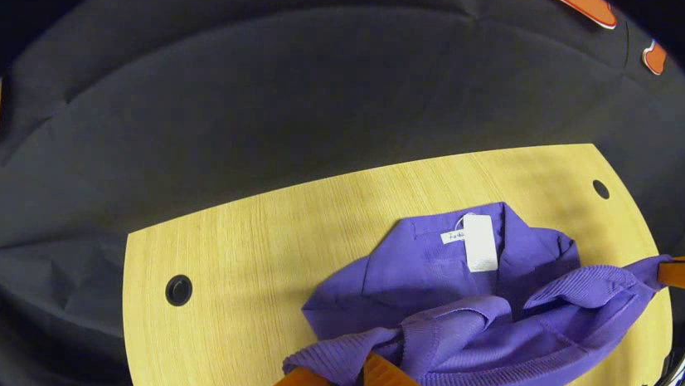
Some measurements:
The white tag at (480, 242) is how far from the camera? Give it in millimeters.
roughly 344 mm
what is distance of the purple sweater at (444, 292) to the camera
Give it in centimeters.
roughly 30.5 cm
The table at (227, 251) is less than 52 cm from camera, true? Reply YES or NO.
YES
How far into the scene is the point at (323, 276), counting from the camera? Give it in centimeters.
roughly 33.6 cm
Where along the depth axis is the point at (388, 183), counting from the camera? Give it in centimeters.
roughly 42.5 cm
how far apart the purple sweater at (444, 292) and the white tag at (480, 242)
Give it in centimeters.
roughly 10.3 cm
